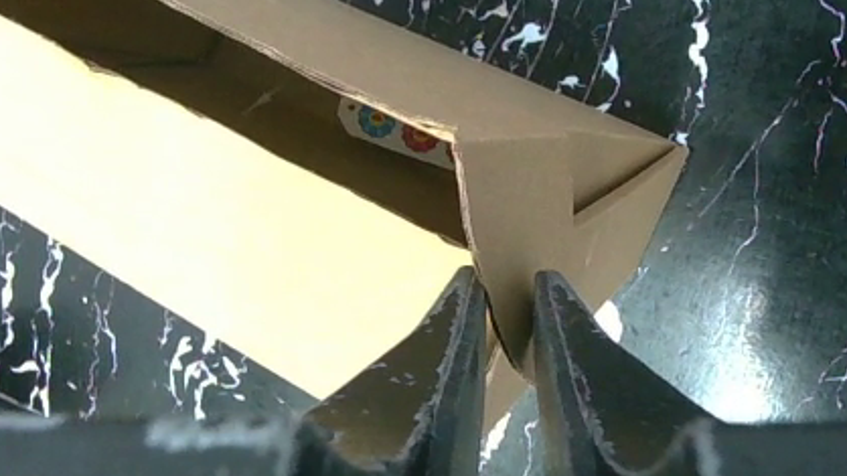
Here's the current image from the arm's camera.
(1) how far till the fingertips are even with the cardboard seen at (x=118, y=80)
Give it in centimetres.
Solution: 7.1 cm.
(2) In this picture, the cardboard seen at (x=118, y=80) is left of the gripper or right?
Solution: Left, that's it.
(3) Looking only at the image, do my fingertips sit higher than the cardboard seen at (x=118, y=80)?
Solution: No.
